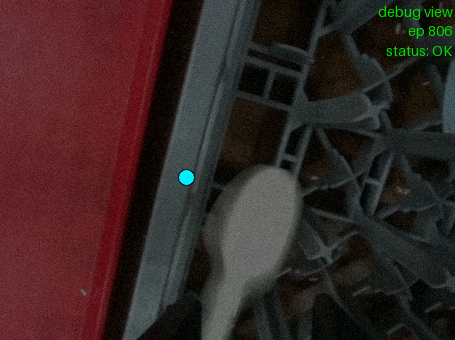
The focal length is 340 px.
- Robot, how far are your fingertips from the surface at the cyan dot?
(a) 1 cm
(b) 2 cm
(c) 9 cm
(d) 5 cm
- d
